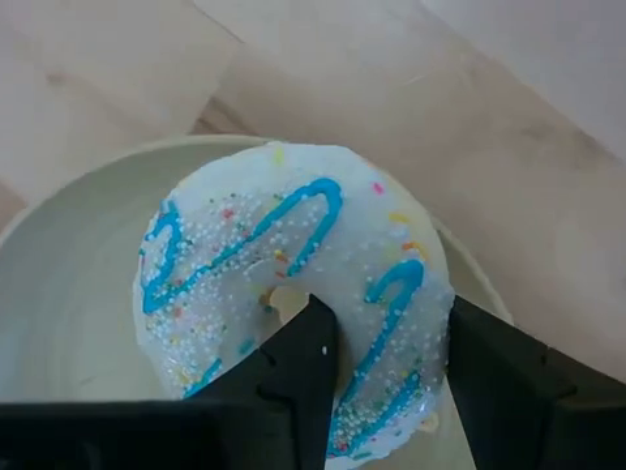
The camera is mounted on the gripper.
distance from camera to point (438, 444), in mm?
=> 146 mm
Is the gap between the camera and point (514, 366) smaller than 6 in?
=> Yes
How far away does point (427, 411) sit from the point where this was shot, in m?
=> 0.091 m
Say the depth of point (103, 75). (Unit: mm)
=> 155 mm
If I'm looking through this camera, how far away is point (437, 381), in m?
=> 0.089 m
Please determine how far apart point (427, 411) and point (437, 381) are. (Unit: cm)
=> 0.8 cm
